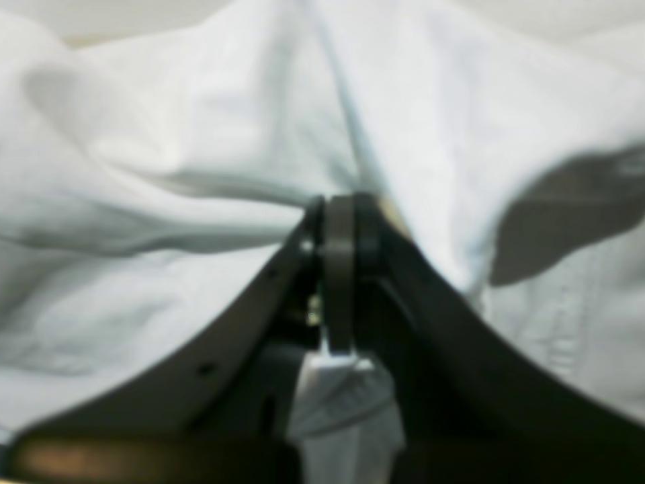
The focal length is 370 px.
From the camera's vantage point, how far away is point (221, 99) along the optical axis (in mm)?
122

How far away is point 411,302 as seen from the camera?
0.074 meters

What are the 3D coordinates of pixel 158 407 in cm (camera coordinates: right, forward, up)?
(-2.2, 5.2, -2.3)

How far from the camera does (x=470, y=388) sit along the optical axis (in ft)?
0.176

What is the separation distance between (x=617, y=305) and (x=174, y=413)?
11.9 cm

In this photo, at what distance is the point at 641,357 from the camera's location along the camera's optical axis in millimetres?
102

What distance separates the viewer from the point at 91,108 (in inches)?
5.56

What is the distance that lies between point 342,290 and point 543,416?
0.173 ft

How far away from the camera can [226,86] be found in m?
0.121

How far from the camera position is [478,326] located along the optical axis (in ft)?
0.220

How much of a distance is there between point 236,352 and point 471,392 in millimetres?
38

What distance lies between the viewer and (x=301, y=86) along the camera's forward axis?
0.394 ft

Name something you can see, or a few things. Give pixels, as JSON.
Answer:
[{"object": "t-shirt", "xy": [152, 135]}]

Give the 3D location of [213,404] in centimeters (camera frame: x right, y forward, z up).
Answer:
(-1.5, 5.3, -2.3)
